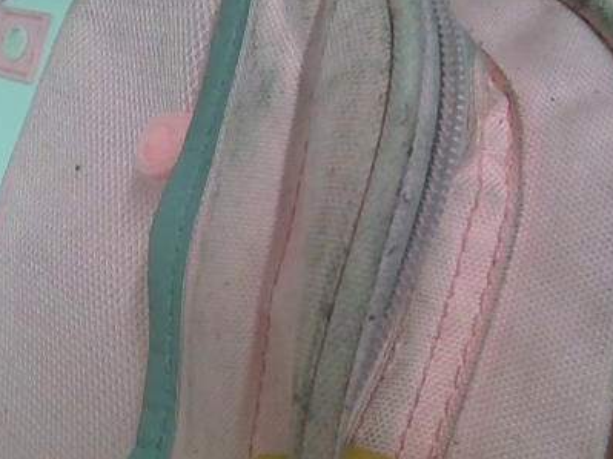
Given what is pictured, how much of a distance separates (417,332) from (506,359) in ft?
0.057

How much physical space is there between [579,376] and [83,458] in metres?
0.110

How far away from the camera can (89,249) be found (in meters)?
0.147

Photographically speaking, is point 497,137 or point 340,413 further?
point 497,137

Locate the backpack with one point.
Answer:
(347, 250)

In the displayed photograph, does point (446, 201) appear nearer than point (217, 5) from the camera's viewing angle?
Yes

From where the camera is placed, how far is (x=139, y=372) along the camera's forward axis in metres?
0.136

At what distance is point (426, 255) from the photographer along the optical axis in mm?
104

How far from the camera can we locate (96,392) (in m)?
0.140

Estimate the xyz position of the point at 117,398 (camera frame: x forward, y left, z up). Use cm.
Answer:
(13.7, 4.4, -3.9)

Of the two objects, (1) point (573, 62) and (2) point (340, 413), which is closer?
(2) point (340, 413)

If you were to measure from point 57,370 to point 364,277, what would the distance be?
3.61 inches

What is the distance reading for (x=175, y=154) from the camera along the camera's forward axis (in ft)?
0.454

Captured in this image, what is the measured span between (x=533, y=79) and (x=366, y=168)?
4.4cm

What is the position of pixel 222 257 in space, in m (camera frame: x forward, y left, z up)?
(0.124, 0.017, -0.006)

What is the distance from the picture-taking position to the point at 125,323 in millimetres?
140

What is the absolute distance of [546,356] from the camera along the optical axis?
0.342ft

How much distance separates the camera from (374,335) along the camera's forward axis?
94mm
